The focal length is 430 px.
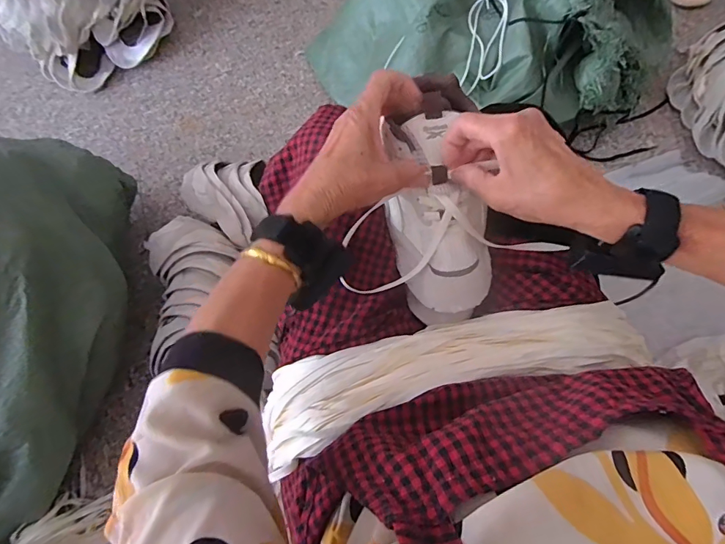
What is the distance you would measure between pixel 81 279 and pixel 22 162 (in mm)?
186

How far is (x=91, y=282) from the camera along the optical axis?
0.646 meters

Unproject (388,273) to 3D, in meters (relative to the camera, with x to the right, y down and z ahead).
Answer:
(0.026, 0.002, 0.437)

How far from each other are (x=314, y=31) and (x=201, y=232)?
729 millimetres

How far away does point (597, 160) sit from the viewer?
95.3cm

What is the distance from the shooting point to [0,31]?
1.047m

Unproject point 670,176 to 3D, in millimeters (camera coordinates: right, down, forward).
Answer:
(650, -202, 906)

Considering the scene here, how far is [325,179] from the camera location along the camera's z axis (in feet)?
1.140

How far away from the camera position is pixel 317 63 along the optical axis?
1.074 metres

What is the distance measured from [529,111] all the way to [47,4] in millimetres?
1170

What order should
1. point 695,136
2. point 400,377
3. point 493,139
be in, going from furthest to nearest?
1. point 695,136
2. point 400,377
3. point 493,139

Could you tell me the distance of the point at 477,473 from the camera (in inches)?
9.59

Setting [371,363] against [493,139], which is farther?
[371,363]

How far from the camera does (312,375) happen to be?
15.60 inches

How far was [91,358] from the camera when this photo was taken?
0.648 meters

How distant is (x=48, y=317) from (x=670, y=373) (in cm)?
70.6

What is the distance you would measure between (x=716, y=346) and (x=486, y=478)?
2.201 ft

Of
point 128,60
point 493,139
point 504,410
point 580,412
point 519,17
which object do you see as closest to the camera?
point 580,412

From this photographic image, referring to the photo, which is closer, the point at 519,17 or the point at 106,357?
the point at 106,357

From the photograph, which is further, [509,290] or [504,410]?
[509,290]

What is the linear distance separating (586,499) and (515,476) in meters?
0.037

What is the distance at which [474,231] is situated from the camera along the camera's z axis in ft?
1.354

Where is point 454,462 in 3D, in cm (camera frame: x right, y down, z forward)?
(5.4, 11.2, 25.2)
